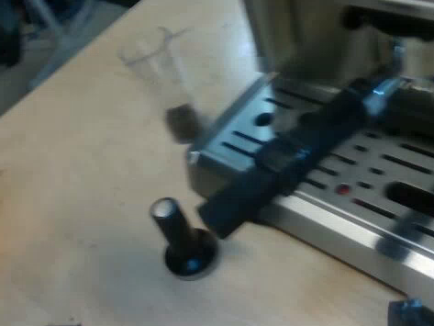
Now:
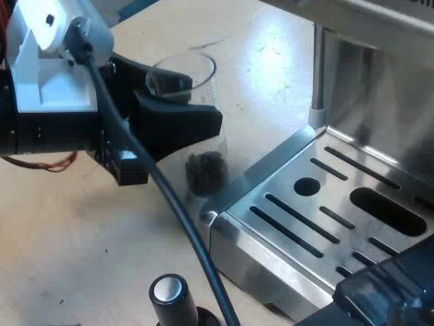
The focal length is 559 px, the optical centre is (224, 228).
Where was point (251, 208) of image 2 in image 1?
[223, 144]
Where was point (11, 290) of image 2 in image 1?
[53, 246]
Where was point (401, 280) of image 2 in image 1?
[295, 142]
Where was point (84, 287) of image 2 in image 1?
[108, 234]
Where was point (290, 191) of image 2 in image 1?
[251, 125]
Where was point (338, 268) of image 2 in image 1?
hidden
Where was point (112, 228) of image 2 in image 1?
[123, 187]
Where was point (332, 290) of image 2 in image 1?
hidden
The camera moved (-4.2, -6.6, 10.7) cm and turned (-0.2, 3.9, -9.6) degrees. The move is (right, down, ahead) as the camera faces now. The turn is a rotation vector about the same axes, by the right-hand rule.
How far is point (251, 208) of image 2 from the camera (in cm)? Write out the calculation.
In image 1: (223, 144)
Lens distortion: small
Corrected for the turn = (223, 144) rotated by (0.2, -3.9, 9.6) degrees = (199, 140)
Shift in y = 140 - 208 = -68 px
Pixels from centre = 140 - 228 = -88 px
Depth = (focal length * move down - pixels from centre * move ahead) / shift = (559 * (-6.6) - (-88) * 10.7) / (-68) = (-3689.4 - (-941.6)) / (-68) = -2747.8 / (-68) = 40.4 cm
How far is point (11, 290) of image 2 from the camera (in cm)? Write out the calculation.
In image 1: (53, 246)
Lens distortion: small
Corrected for the turn = (53, 246) rotated by (0.2, -3.9, 9.6) degrees = (10, 212)
Shift in y = 212 - 290 = -78 px
Pixels from centre = 212 - 228 = -16 px
Depth = (focal length * move down - pixels from centre * move ahead) / shift = (559 * (-6.6) - (-16) * 10.7) / (-78) = (-3689.4 - (-171.2)) / (-78) = -3518.2 / (-78) = 45.1 cm
